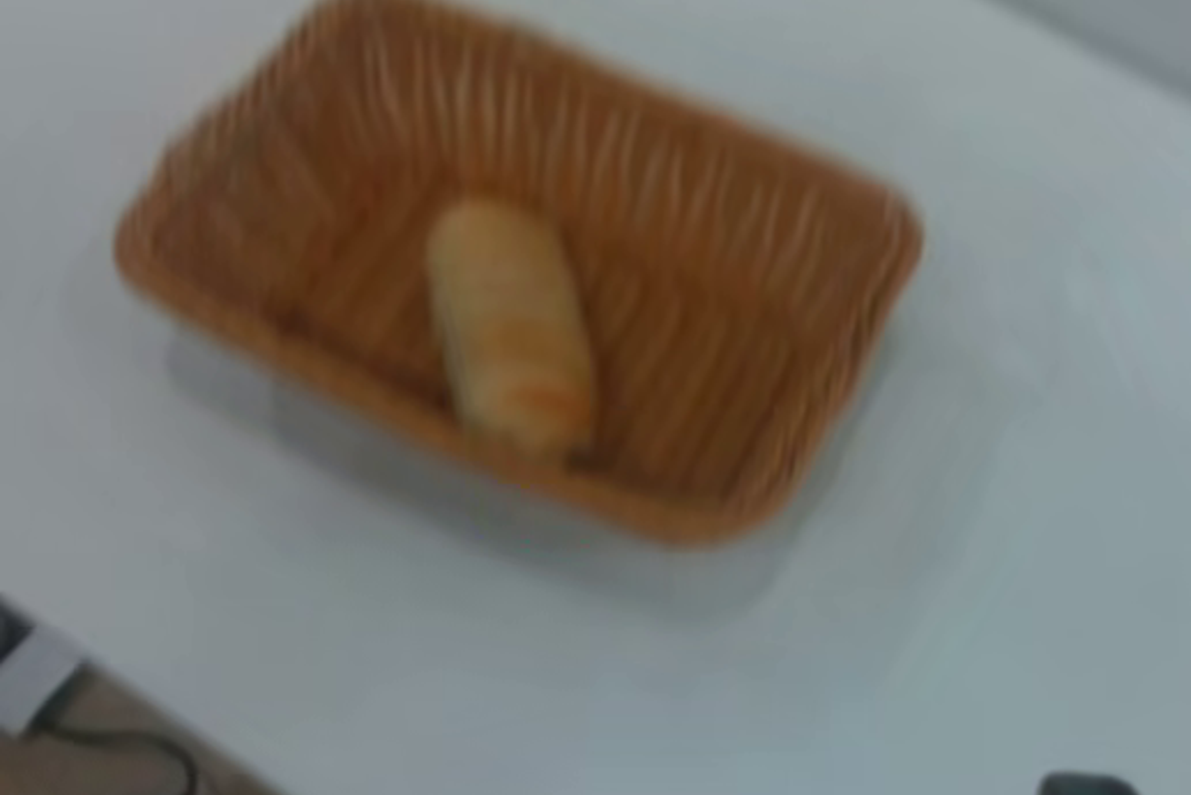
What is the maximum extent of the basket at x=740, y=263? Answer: Approximately 11.7in
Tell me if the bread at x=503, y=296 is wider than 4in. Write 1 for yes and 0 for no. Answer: 0
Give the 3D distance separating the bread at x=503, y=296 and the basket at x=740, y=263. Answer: Approximately 4.7in
